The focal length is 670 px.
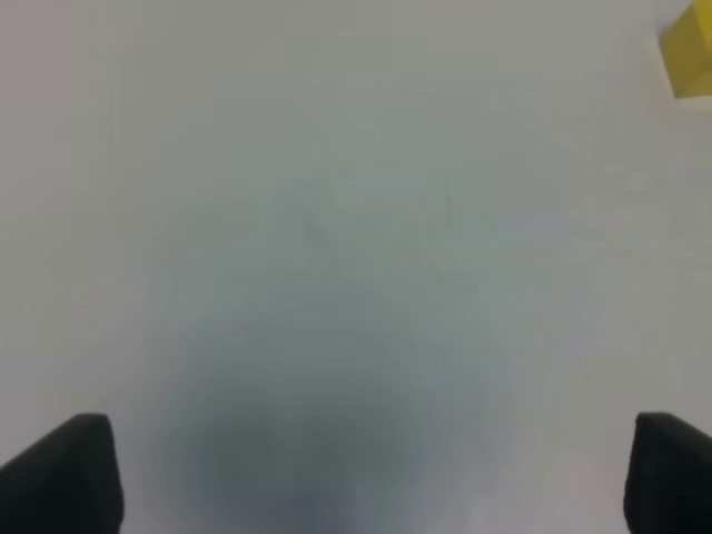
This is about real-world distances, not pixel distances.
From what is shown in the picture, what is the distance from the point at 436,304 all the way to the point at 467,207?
0.197 feet

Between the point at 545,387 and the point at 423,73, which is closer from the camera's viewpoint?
the point at 545,387

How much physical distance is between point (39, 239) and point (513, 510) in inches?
10.98

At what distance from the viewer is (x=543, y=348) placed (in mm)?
359

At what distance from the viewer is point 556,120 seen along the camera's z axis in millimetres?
401

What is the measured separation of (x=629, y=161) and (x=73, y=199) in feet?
1.027

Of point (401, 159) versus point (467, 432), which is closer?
point (467, 432)

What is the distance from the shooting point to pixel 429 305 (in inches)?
14.25

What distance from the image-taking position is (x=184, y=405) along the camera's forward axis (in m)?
0.338

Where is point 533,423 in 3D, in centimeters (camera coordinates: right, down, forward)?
(8.7, 7.7, 34.6)

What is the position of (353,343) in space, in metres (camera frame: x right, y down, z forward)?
(-0.005, 0.038, 0.353)

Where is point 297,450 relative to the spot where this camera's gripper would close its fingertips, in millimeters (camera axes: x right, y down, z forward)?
(-35, 58, 211)

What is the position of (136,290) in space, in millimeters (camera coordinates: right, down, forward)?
(-118, 10, 354)

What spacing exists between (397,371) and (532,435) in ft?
0.246

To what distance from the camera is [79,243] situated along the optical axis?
36.0 centimetres

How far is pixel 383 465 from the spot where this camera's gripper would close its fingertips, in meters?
0.221

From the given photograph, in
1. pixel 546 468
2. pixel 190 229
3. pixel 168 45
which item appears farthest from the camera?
pixel 168 45

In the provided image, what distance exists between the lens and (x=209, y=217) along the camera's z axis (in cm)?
36.9

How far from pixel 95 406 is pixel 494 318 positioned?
20.8 cm

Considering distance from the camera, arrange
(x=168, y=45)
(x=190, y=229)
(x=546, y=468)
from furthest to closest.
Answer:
(x=168, y=45)
(x=190, y=229)
(x=546, y=468)

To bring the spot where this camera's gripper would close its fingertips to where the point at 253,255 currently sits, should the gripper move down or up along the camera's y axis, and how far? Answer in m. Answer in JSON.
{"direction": "up", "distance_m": 0.039}

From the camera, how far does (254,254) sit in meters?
0.364

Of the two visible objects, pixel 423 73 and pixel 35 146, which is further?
pixel 423 73

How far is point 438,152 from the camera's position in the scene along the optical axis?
390 mm

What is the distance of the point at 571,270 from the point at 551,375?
6.0 cm

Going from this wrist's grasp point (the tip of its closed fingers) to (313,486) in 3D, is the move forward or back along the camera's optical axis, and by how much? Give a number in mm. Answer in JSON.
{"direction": "forward", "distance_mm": 207}

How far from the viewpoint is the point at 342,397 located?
344 millimetres
